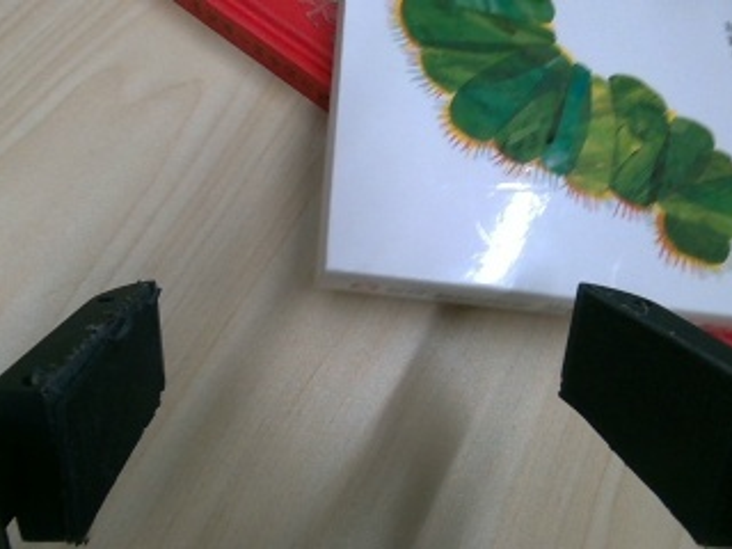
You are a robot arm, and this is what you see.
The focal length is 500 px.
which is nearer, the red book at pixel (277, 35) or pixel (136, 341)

pixel (136, 341)

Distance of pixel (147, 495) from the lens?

109 mm

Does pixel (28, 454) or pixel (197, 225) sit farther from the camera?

pixel (197, 225)

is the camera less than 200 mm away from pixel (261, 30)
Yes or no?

yes

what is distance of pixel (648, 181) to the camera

132 mm

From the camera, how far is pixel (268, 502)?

115 mm

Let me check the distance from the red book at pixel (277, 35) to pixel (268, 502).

125 mm

